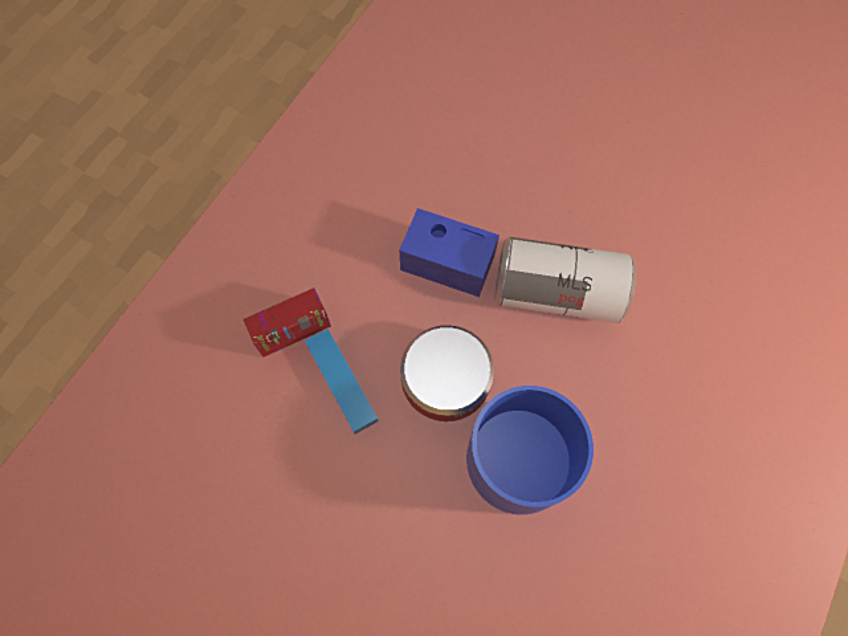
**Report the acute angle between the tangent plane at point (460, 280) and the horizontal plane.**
90°

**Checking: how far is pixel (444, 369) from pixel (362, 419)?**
3 inches

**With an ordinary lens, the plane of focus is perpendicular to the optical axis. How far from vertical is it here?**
69°

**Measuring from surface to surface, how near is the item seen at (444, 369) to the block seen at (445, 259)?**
2 inches

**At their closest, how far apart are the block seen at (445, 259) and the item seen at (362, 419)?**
4 inches

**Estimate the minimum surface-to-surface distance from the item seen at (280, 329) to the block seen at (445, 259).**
3 inches

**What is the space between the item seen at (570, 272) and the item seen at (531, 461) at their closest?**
3 inches

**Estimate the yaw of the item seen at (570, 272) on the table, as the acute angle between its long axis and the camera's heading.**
81°

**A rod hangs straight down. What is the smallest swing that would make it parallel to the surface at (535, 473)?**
90°

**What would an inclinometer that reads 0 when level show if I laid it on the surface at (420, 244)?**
0°

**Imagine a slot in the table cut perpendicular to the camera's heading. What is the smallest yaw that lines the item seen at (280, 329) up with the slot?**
27°

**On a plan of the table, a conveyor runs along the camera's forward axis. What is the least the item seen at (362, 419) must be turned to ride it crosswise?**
60°

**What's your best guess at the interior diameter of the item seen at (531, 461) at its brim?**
4 inches

